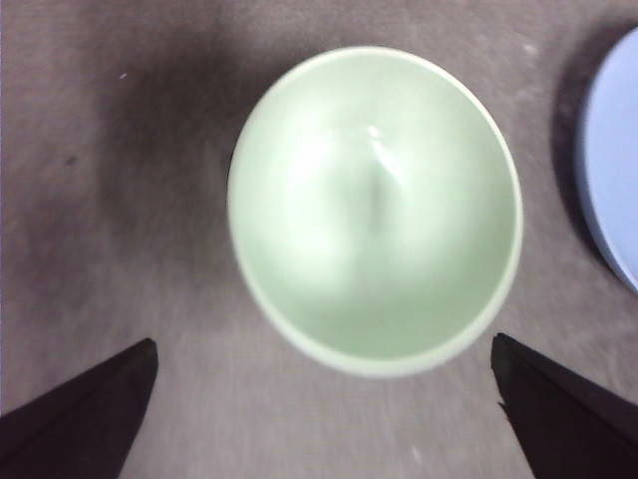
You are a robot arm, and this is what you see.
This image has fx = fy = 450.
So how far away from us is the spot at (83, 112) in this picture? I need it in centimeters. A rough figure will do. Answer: 22 centimeters.
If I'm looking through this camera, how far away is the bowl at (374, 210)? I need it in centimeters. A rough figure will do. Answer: Its depth is about 25 centimeters.
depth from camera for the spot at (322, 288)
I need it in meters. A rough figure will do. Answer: Approximately 0.23 meters.
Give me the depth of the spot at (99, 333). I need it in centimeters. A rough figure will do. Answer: I'd estimate 21 centimeters.
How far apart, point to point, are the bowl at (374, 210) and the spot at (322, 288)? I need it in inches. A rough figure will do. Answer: I get 2 inches.
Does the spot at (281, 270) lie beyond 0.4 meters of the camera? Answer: Nope
